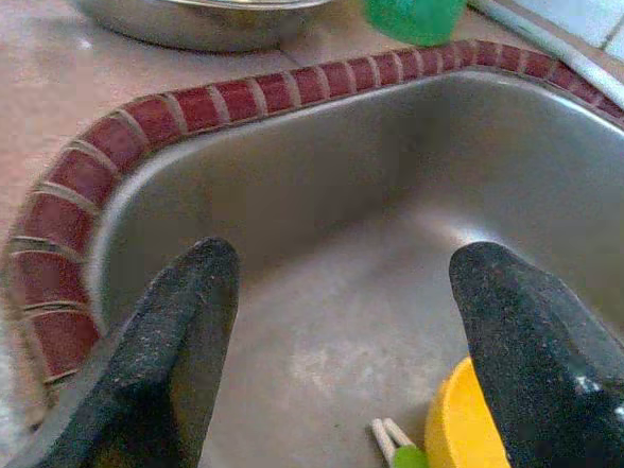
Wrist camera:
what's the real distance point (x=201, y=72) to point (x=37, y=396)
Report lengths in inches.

6.0 in

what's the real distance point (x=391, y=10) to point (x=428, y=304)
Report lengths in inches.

8.0 in

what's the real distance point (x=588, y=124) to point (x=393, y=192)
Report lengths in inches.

5.4 in

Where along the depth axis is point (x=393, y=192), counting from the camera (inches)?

12.9 in

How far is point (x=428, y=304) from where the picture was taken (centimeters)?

32.0 cm

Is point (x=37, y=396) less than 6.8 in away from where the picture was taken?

yes

